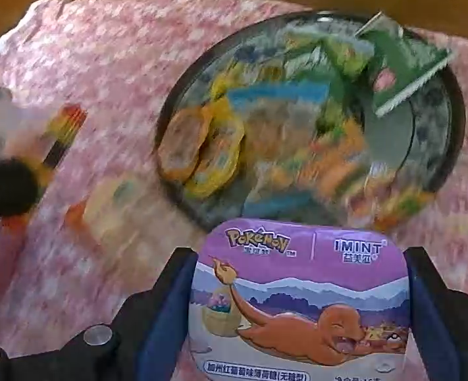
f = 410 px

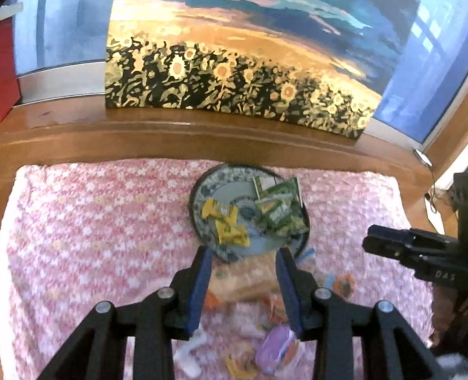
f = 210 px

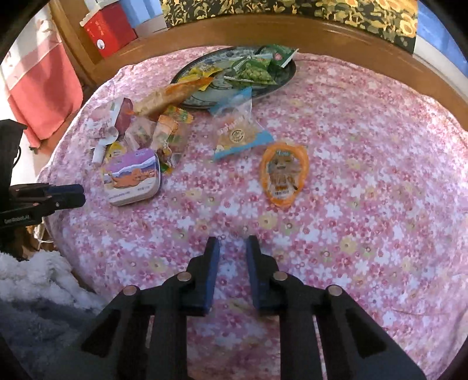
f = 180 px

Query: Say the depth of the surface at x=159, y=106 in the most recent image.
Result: About 15.6 centimetres.
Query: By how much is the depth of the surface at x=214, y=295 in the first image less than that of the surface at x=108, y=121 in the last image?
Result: 7.2 centimetres.
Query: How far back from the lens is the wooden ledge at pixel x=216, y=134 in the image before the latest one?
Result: About 29.3 centimetres.
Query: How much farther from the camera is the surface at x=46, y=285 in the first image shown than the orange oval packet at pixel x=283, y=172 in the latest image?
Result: 9.0 centimetres.
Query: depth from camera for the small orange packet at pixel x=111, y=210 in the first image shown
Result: About 20.3 centimetres.
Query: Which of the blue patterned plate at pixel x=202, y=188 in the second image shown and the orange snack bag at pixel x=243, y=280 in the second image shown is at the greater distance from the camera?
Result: The blue patterned plate.
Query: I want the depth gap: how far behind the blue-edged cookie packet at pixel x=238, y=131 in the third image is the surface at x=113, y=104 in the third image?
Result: About 3.7 centimetres.
